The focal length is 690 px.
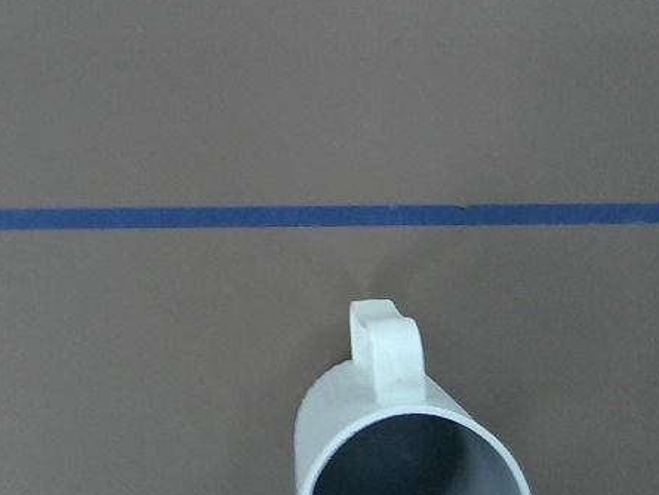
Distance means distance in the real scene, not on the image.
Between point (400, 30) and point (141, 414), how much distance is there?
21.9 cm

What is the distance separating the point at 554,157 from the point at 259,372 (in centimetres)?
17.3

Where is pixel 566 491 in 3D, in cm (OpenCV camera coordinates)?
(11.3, 11.7, 34.4)

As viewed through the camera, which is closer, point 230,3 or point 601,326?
point 230,3

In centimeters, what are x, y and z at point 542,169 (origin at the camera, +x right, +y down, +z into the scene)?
(10.0, -3.7, 33.3)

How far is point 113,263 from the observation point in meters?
0.320

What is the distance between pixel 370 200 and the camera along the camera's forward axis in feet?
1.076

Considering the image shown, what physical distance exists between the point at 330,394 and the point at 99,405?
11.5cm

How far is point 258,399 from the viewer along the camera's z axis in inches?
12.99

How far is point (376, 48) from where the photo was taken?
32.4cm

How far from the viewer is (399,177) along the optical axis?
328 millimetres

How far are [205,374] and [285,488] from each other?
6.7cm

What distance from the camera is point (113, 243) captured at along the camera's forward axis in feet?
1.050

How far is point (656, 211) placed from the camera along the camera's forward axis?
339 millimetres

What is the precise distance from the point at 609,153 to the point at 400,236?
10.6cm

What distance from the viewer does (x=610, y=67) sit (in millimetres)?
333

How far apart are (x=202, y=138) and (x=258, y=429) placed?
141 mm

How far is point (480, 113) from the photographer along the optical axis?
1.081ft

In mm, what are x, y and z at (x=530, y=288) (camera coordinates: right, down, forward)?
(95, 19, 336)
